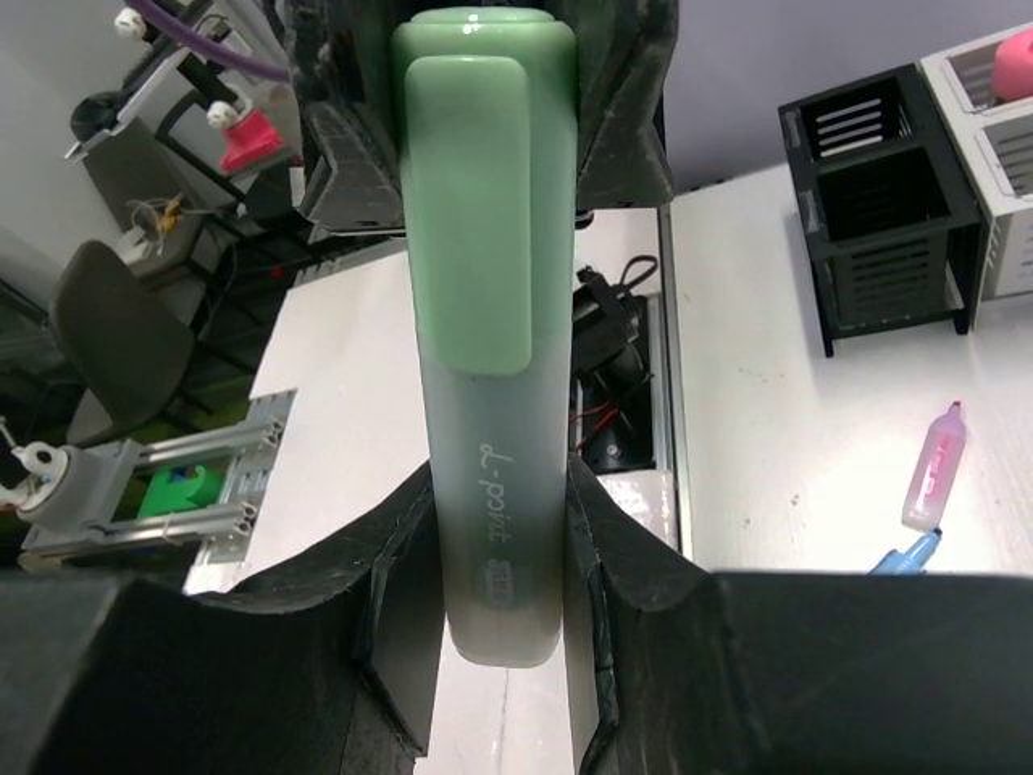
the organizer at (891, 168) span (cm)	21
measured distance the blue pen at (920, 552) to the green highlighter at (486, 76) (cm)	48
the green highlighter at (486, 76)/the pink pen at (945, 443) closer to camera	green highlighter
